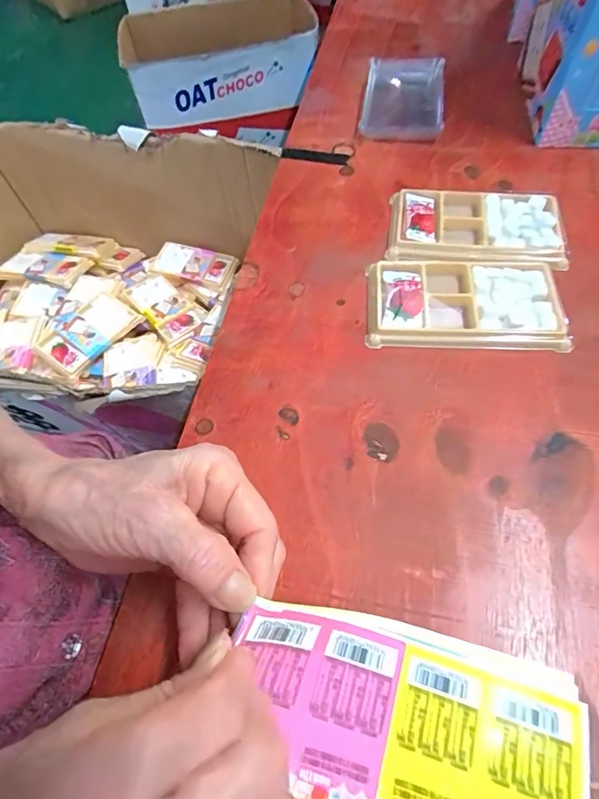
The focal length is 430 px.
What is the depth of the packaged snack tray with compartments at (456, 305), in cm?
31.6
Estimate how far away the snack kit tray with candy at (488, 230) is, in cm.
35.2
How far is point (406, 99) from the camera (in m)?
0.446
